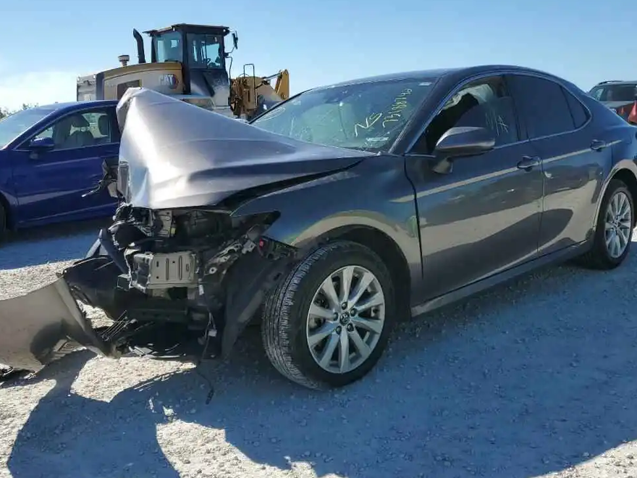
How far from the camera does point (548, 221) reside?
4671 mm

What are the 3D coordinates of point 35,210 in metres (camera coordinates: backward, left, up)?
(-7.59, 3.29, 0.34)

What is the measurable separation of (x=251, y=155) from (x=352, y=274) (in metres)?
0.81

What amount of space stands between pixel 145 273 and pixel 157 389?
2.47 ft

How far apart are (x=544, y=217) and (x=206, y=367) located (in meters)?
2.49

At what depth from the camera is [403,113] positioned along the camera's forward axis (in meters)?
4.08

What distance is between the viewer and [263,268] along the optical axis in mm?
3218

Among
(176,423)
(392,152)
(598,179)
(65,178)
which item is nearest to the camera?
(176,423)

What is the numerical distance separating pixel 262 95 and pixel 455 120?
14161mm

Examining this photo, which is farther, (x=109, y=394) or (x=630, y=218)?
(x=630, y=218)

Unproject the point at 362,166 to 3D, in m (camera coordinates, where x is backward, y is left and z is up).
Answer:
(-3.60, -0.24, 0.39)

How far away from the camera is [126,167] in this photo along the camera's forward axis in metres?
3.90

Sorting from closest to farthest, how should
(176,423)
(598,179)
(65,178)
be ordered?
(176,423) → (598,179) → (65,178)

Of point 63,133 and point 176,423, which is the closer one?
point 176,423

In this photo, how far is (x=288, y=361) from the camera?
10.8 ft

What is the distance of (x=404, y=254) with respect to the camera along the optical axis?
370cm

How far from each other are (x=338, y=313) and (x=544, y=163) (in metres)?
2.07

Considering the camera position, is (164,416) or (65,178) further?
(65,178)

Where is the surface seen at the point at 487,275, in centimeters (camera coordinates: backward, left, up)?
(-425, -106, -23)

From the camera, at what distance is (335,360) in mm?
3480

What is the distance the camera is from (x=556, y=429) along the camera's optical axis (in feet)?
10.2

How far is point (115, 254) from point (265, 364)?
107 cm

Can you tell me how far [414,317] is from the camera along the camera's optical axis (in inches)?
151
